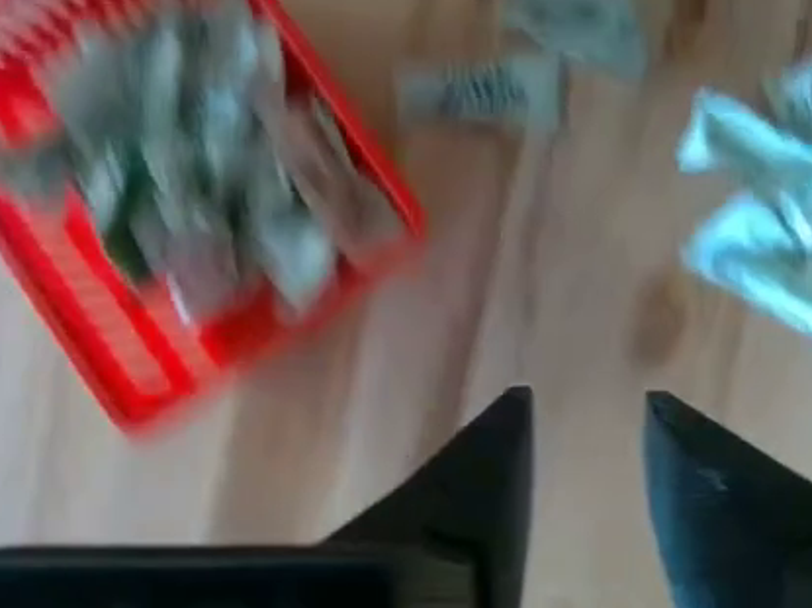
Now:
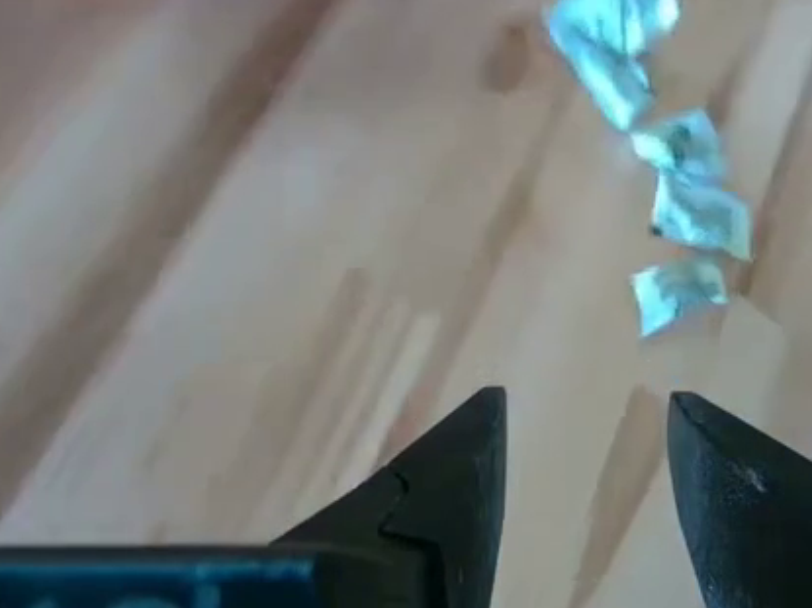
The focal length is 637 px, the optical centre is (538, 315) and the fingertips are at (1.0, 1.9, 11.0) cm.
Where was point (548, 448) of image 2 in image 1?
out of view
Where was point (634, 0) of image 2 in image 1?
[791, 197]
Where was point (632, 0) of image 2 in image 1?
[789, 198]
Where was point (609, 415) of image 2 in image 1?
out of view
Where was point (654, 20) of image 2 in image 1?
out of view
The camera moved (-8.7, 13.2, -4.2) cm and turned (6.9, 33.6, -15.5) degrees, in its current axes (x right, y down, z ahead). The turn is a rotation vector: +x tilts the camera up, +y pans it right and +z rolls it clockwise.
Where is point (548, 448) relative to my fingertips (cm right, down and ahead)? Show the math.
Match in image 1: out of view, so can't triangulate
Depth ~ 26.1 cm
Right of the camera = (x - centre x) * depth / focal length = (548 - 538) * 26.1 / 637 = 0.4 cm
Down from the camera = (y - centre y) * depth / focal length = (448 - 315) * 26.1 / 637 = 5.4 cm
From the fingertips = (right, down, depth) - fingertips = (0.4, 5.4, 26.1) - (1.0, 1.9, 11.0) = (-0.6, 3.5, 15.1) cm
Would the fingertips close on that exact spot? no
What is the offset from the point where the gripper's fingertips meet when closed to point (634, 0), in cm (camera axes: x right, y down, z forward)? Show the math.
Match in image 1: (791, 197)
Lens distortion: small
Corrected for the turn = (791, 197) rotated by (-6.9, -33.6, 15.5) degrees = (417, 298)
Disparity in y = 298 - 0 = 298 px
Pixels from centre = 298 - 315 = -17 px
Depth = (focal length * move down - pixels from centre * move ahead) / disparity = (637 * 13.2 - (-17) * (-4.2)) / 298 = (8408.4 - 71.4) / 298 = 8337 / 298 = 28.0 cm
Right of the camera ~ 4.3 cm
Down from the camera ~ -14.0 cm
From the fingertips = (right, down, depth) - fingertips = (4.3, -14.0, 28.0) - (1.0, 1.9, 11.0) = (3.3, -15.9, 17.0) cm
Would the fingertips close on that exact spot? no
